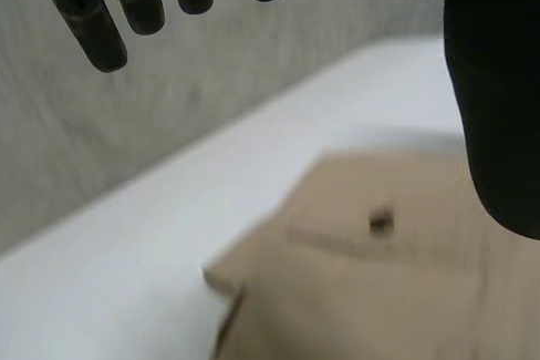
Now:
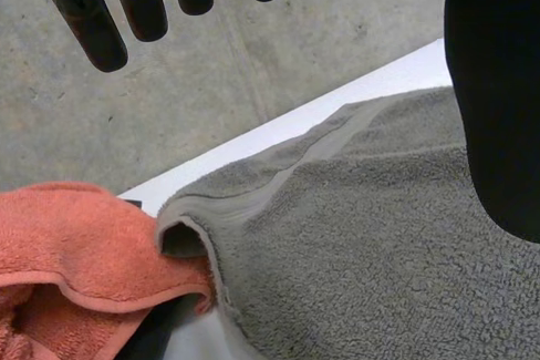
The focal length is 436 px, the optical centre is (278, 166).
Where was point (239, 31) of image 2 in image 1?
[52, 112]
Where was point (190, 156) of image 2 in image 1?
[5, 251]
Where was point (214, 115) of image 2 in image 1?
[30, 203]
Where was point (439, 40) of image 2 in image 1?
[278, 98]
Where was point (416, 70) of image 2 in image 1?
[245, 142]
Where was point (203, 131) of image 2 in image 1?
[17, 222]
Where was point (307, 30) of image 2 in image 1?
[133, 103]
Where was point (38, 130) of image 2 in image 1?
out of view
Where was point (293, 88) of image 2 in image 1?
[123, 162]
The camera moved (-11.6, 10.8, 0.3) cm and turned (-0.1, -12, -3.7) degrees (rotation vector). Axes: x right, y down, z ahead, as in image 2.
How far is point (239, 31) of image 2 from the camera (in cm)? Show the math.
Match in image 1: (52, 112)
Lens distortion: small
Corrected for the turn = (52, 112) rotated by (0.1, 12, 3.7) degrees = (161, 105)
Disparity in x = 161 − 239 = -78 px
Pixels from centre = 161 − 278 = -117 px
Depth = (focal length × move right − pixels from centre × move ahead) ÷ disparity = (436 × (-11.6) − (-117) × 0.3) ÷ (-78) = (-5057.6 − (-35.1)) ÷ (-78) = -5022.5 ÷ (-78) = 64.4 cm
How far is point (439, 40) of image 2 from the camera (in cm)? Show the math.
Match in image 1: (278, 98)
Lens distortion: small
Corrected for the turn = (278, 98) rotated by (0.1, 12, 3.7) degrees = (375, 99)
Disparity in x = 375 − 439 = -64 px
Pixels from centre = 375 − 278 = 97 px
Depth = (focal length × move right − pixels from centre × move ahead) ÷ disparity = (436 × (-11.6) − 97 × 0.3) ÷ (-64) = (-5057.6 − 29.1) ÷ (-64) = -5086.7 ÷ (-64) = 79.5 cm
